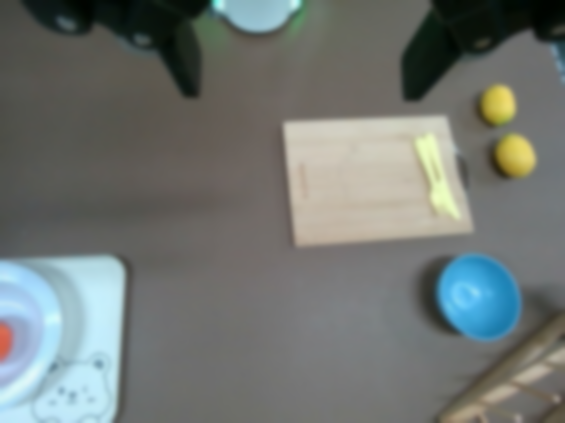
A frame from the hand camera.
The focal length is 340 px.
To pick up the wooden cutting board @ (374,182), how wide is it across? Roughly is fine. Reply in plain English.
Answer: From the image, the width of the wooden cutting board @ (374,182) is estimated at 238 mm.
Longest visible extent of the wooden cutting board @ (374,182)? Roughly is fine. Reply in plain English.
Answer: At its longest, the wooden cutting board @ (374,182) measures roughly 353 mm.
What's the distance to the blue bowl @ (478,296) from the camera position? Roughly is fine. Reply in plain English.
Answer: Along the camera's viewing axis, the blue bowl @ (478,296) is 588 mm out.
